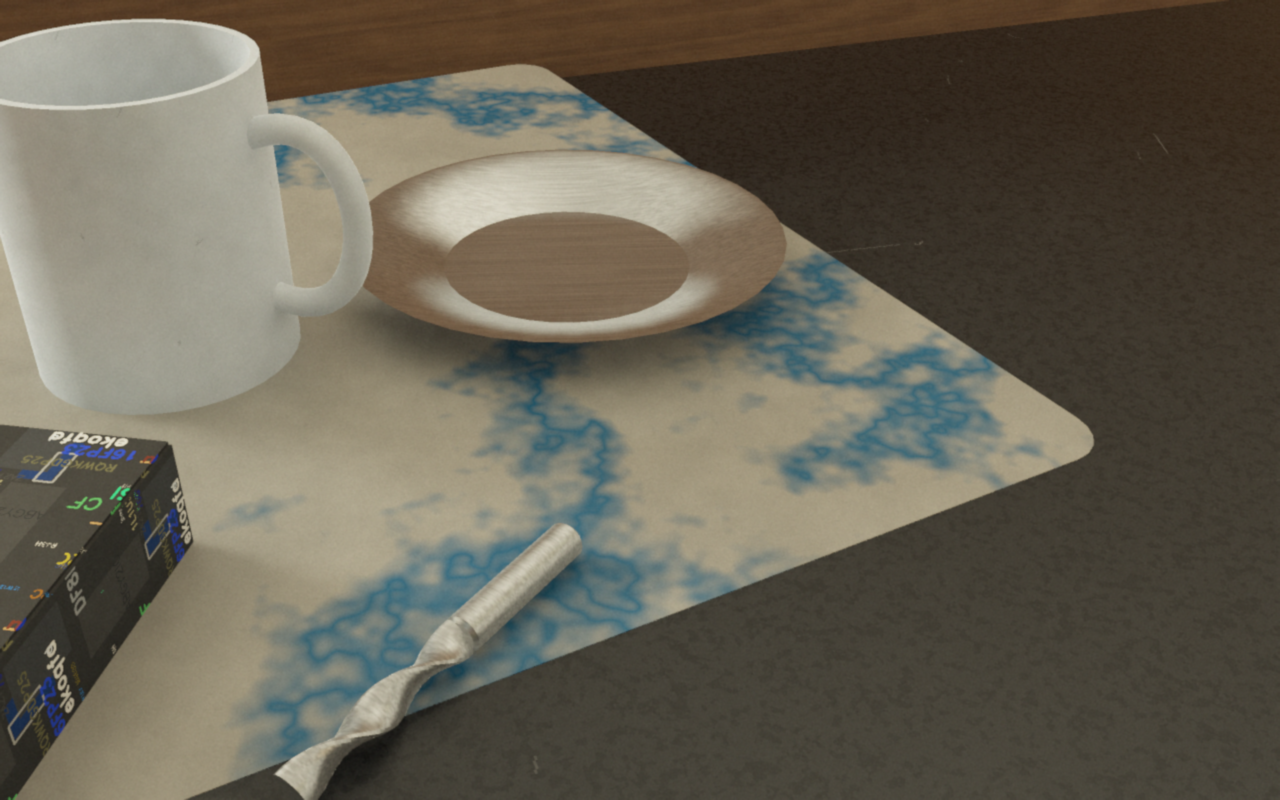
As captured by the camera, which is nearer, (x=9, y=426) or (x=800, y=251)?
(x=9, y=426)

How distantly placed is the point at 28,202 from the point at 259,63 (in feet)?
0.275

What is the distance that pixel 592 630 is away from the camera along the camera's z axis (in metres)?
0.337

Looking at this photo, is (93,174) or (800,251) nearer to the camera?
(93,174)

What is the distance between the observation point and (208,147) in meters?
0.386

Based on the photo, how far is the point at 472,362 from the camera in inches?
17.80

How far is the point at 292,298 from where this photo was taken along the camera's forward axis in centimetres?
43.2

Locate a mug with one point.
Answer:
[158,213]

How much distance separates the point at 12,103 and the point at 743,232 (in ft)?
0.897

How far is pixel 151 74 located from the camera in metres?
0.445

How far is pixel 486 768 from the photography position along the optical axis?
297 millimetres

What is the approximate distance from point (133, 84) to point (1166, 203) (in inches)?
17.76

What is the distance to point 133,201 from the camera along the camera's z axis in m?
0.380

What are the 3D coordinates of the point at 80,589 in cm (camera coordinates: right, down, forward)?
(-13.7, 4.7, 30.6)

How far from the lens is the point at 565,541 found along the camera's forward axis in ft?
1.156

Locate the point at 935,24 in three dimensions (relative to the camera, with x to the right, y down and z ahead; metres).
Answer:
(0.273, -0.347, 1.151)

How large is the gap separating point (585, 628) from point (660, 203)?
0.260 m

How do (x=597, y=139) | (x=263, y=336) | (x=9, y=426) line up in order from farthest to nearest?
(x=597, y=139) → (x=263, y=336) → (x=9, y=426)
